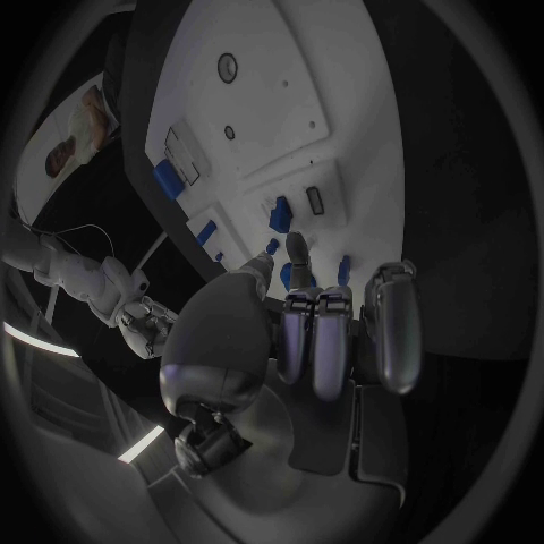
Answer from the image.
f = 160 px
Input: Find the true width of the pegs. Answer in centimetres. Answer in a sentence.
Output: To grasp the pegs, the gripper must open about 2.1 cm.
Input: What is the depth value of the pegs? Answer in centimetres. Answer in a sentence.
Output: The distance between the camera and the pegs comes out to 14.3 cm.
